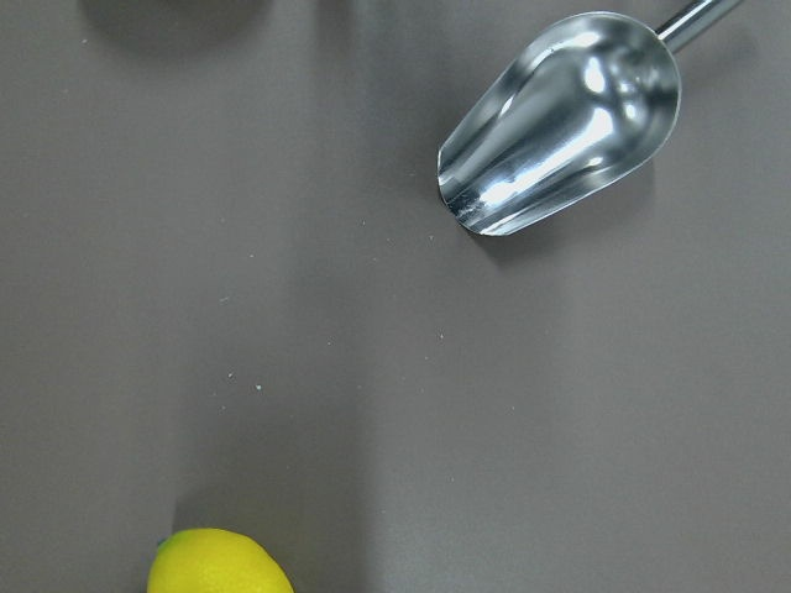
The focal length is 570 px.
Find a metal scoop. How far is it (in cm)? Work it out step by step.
Position in the image: (583, 108)
Edge pixels: (532, 44), (646, 158)
Span in the image = √((646 − 532)² + (158 − 44)²) = 161 px
Real span ≈ 9.5 cm
Distance from the camera = focal length × real span ÷ span in the image = 570 × 9.5 ÷ 161 = 33.6 cm
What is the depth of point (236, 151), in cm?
37.1
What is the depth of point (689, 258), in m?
0.353
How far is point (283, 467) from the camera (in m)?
0.350
